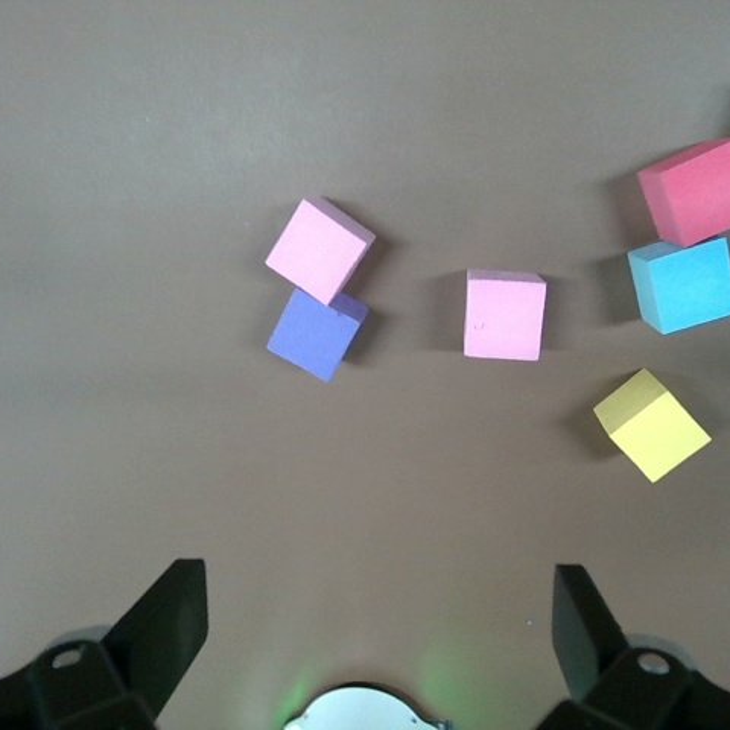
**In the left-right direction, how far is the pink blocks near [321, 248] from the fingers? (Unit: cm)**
6.5 cm to the left, more or less.

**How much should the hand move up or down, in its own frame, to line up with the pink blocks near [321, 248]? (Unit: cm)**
Shift 13.1 cm up.

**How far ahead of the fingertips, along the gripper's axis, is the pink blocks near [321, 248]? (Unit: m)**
The pink blocks near [321, 248] is 0.306 m ahead.

